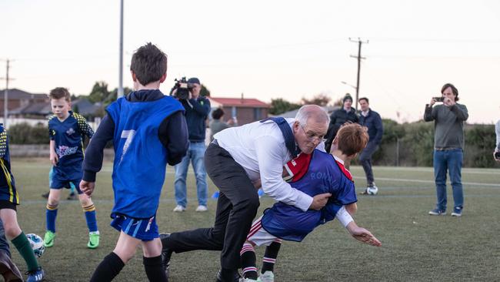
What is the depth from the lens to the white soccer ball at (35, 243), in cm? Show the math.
Opposite edges: (29, 233), (40, 257)
Actual size across the line of sight ≈ 23.4 cm
Size in pixels = √((40 - 29)² + (257 - 233)²) = 26 px
Focal length ≈ 610 px
Distance from the camera = focal length × actual size / size in pixels = 610 × 23.4 / 26 = 549.0 cm
